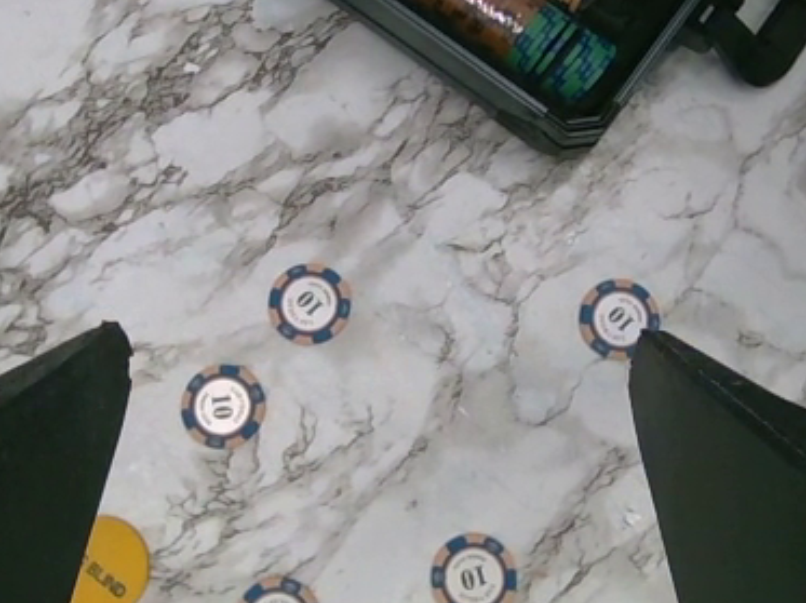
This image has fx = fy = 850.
### fingertips to the yellow disc, forward component along the tool axis only? In m, please.
roughly 0.050 m

### Align with the yellow disc: left or right?
left

